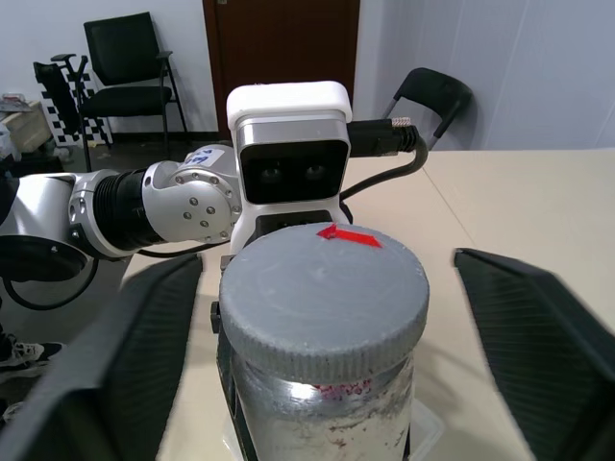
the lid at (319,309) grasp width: 0.045 m
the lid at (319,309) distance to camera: 0.076 m
